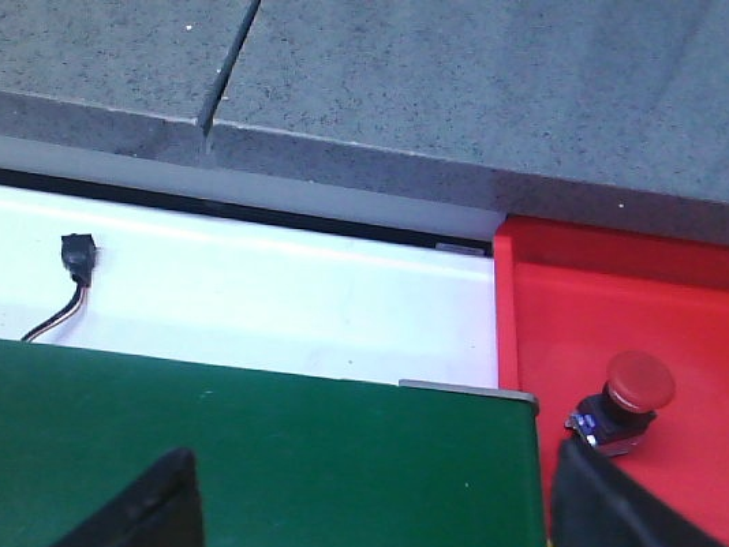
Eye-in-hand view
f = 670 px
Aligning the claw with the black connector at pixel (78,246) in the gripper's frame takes 0.21 m left and 0.05 m down.
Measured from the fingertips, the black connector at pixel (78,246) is 0.42 m away.
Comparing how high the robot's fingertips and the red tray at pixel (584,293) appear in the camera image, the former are lower.
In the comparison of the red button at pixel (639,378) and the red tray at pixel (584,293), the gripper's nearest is the red button.
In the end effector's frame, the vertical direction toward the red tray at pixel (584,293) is down.
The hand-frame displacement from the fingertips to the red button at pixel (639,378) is 0.14 m right, 0.10 m down and 0.24 m forward.
